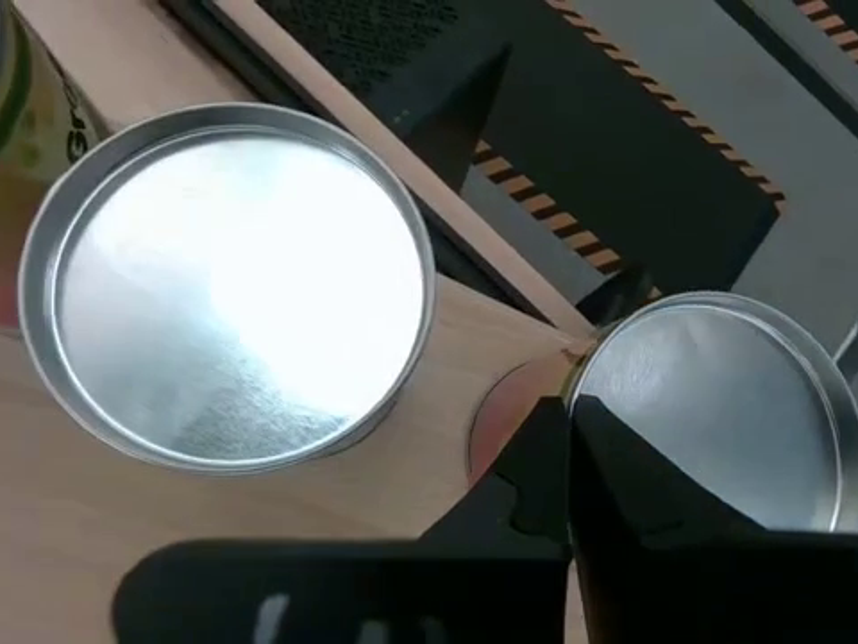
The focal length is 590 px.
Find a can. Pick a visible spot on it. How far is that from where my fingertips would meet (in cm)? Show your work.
Where the fingertips would meet: at (563, 428), depth ≈ 10.9 cm
Can: at (229, 260), depth ≈ 10.7 cm
Forward = object depth - fingertip depth = 10.7 - 10.9 = -0.2 cm
Right of the fingertips ≈ -6.2 cm
Down from the fingertips ≈ -3.1 cm
Total distance = √(forward² + right² + down²) = √((-0.2)² + (-6.2)² + (-3.1)²) = 6.9 cm
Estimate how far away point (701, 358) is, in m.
0.129
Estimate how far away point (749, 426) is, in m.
0.131
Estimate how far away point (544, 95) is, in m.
1.310
